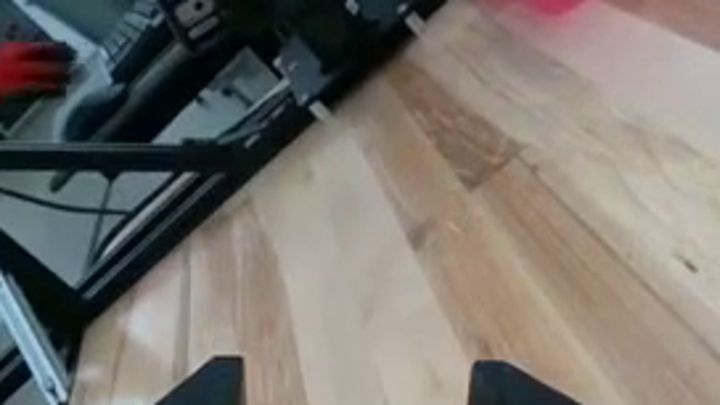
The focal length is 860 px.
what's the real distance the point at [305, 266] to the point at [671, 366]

roughly 294 millimetres

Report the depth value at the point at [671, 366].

roughly 309 millimetres

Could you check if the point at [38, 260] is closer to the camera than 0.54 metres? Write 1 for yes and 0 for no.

0

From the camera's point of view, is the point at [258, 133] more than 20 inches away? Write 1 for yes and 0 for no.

1

